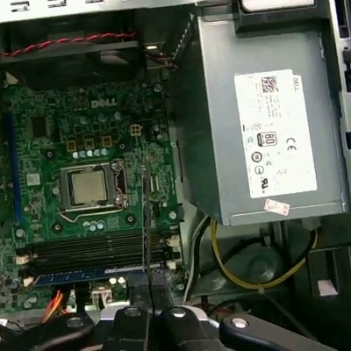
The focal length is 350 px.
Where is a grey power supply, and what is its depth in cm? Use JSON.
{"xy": [259, 131], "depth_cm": 21.8}
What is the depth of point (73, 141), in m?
0.356
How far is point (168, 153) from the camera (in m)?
0.359
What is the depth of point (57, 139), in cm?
35.8
